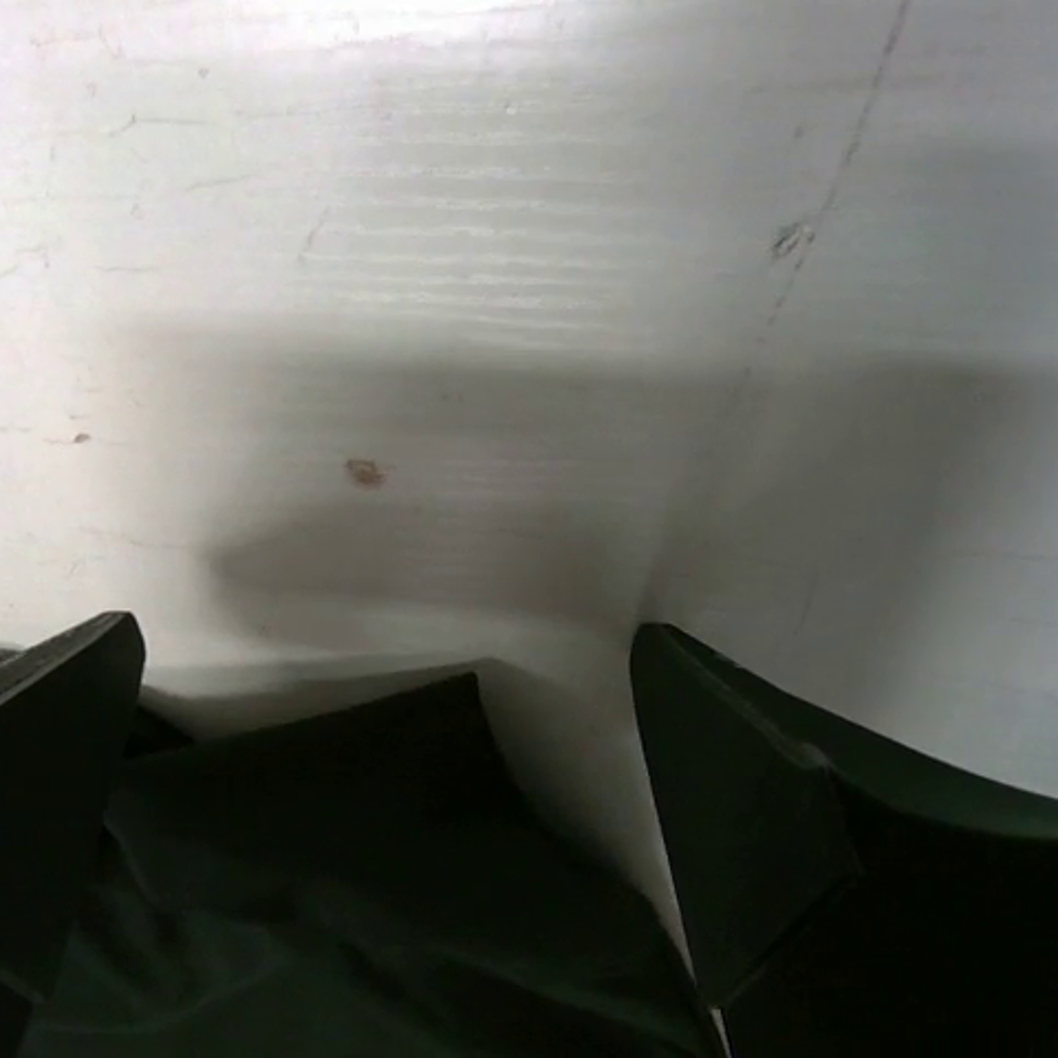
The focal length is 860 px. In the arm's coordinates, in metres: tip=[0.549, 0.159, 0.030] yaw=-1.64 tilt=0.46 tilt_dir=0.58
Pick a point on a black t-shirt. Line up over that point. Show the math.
Black t-shirt: at (358, 884)
Where the gripper would land: (415, 591)
Gap right in the picture ≈ -0.005 m
Gap up in the picture ≈ -0.057 m
Picture right, in the arm's axes = (cos(yaw), sin(yaw)) = (cos(-1.64), sin(-1.64)) = (-0.069, -0.998)
Picture up, in the arm's axes = (-sin(yaw), cos(yaw)) = (0.998, -0.069)
Move = gap right · picture right + gap up · picture up = -0.005 · (-0.069, -0.998) + (-0.057) · (0.998, -0.069) = (-0.057, 0.009) m
Goal = tip + move = (0.549, 0.159) + (-0.057, 0.009) = (0.492, 0.168) m
Length of the move = √((-0.057)² + 0.009²) = 0.058 m
Lined up to begin with (within 0.02 m)? 0.058 ≥ 0.02, so no
